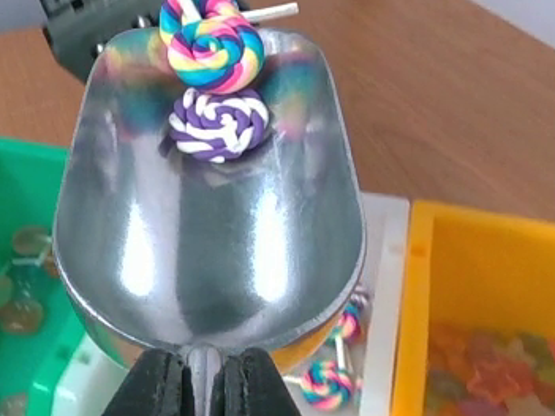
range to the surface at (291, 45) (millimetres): 159
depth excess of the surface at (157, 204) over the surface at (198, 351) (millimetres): 43
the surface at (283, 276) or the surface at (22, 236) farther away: surface at (22, 236)
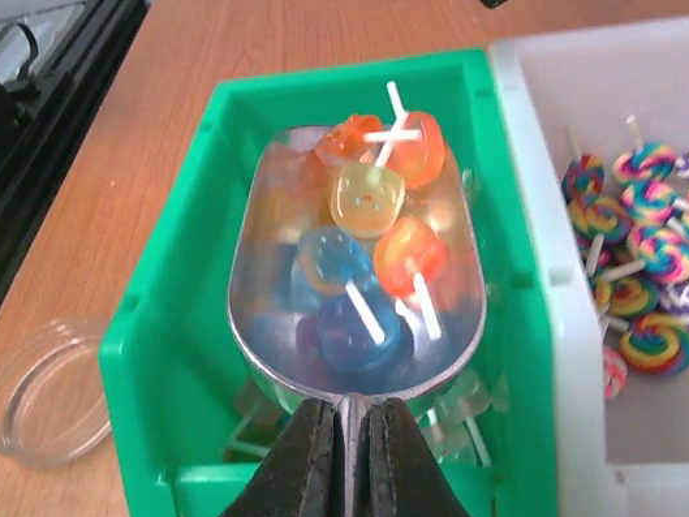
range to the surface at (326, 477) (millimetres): 72
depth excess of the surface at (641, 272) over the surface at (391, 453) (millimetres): 128
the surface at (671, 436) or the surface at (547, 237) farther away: surface at (671, 436)
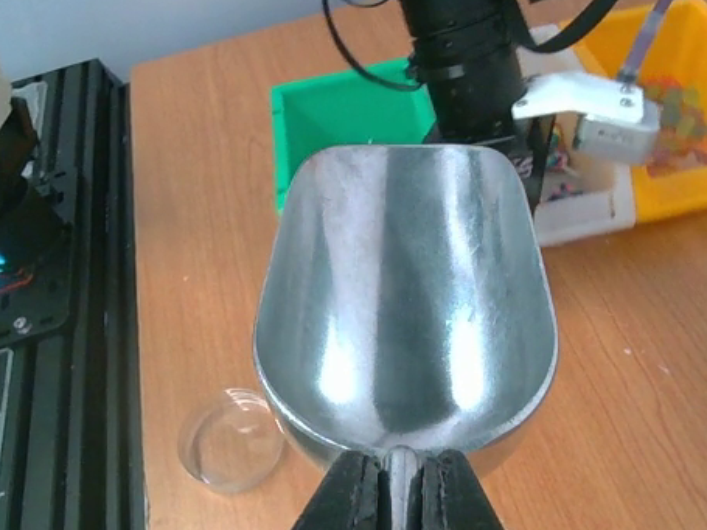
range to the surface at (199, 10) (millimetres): 735
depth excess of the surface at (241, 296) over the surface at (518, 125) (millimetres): 142
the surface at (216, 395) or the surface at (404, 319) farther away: surface at (216, 395)
